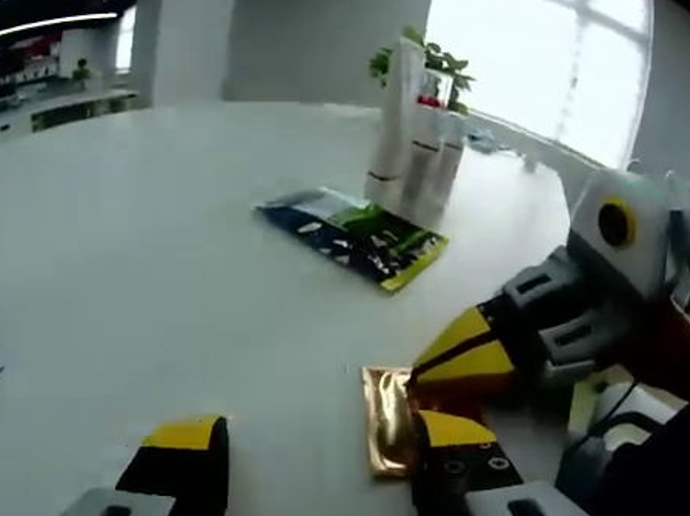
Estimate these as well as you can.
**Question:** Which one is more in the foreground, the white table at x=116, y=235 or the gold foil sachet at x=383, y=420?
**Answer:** The gold foil sachet.

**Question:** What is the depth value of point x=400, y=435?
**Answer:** Approx. 13.1 centimeters.

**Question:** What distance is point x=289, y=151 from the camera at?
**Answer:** Approx. 50.8 centimeters.

